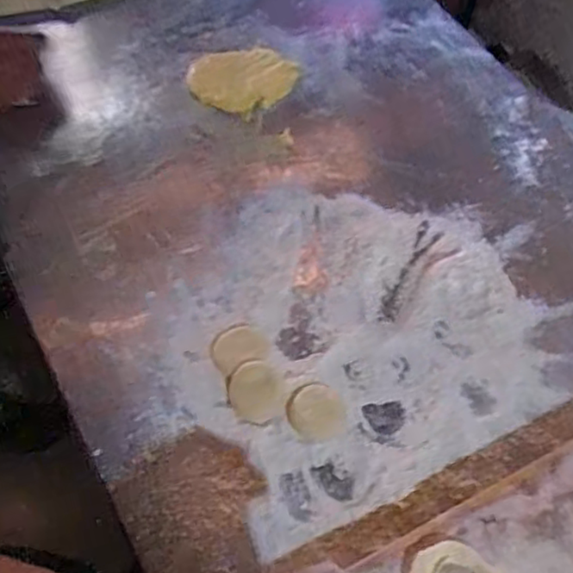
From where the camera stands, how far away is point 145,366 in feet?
1.99

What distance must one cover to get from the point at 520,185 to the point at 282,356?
35.0 cm

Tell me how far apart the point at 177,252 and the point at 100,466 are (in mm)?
227

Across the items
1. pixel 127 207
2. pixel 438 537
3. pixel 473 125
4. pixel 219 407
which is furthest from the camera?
pixel 473 125

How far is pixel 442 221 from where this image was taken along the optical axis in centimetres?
71.1

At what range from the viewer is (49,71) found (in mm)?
782

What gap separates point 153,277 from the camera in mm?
658

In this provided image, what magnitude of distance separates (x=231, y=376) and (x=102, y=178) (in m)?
0.29

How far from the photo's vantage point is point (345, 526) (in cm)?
54.0

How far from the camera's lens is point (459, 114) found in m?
0.80

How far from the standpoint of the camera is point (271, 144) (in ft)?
2.46

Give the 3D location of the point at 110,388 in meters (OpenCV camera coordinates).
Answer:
(-0.159, 0.092, 0.596)

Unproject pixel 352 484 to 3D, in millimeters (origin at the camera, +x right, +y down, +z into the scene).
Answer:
(56, 167, 557)

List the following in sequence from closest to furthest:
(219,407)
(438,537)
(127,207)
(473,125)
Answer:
(438,537) → (219,407) → (127,207) → (473,125)

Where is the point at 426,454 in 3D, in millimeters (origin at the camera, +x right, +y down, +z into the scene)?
(122, 146, 575)

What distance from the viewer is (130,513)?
1.766 ft

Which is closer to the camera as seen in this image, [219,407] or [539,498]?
[539,498]

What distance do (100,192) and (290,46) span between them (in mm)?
305

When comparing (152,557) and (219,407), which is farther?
(219,407)

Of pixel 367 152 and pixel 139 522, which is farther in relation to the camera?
pixel 367 152

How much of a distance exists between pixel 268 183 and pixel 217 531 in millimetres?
364

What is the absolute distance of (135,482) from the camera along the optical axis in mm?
549

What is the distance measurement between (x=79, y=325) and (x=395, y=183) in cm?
36.7
